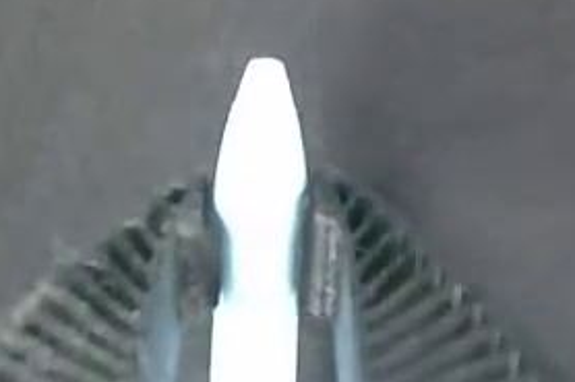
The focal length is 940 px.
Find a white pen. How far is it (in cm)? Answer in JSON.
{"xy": [257, 129], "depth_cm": 12.4}
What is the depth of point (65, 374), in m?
0.091
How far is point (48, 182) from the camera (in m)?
0.148
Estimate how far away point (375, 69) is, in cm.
14.1
